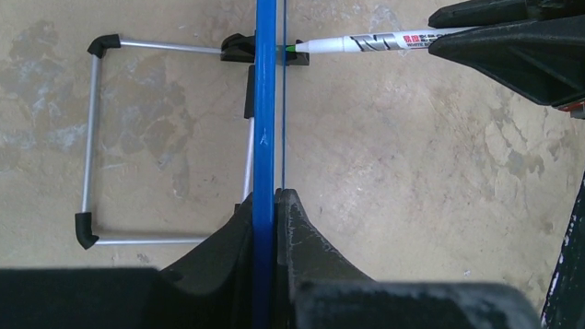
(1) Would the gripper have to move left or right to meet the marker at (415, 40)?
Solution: right
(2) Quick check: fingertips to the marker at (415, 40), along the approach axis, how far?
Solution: roughly 93mm
